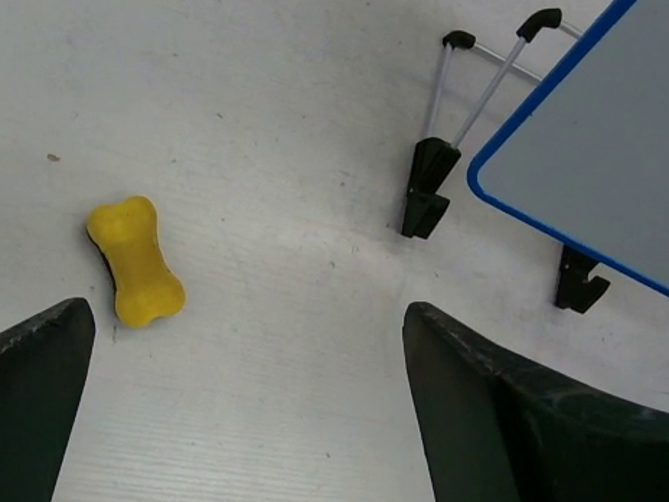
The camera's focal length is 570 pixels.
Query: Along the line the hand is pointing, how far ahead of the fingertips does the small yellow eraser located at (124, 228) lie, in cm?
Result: 13.0 cm
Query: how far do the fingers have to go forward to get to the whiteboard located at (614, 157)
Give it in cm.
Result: 12.5 cm
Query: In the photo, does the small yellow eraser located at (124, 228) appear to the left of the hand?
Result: yes
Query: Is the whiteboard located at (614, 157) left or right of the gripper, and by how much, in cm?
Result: right: 17.3 cm
